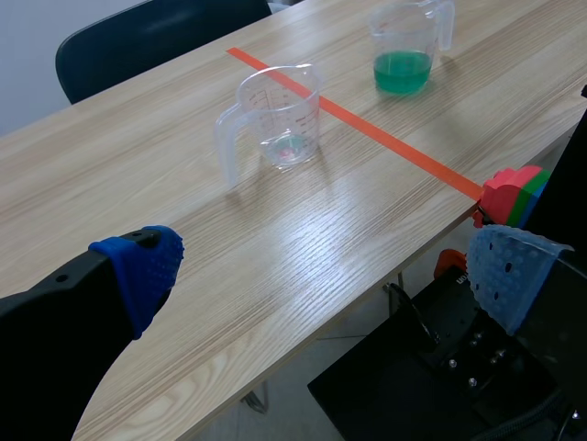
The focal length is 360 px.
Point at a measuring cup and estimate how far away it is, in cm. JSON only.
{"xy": [282, 117], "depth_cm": 37.2}
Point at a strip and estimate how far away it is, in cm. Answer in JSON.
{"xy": [449, 176], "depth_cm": 38.4}
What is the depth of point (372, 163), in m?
0.415
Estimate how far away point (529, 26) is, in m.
0.561
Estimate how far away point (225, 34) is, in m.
0.743
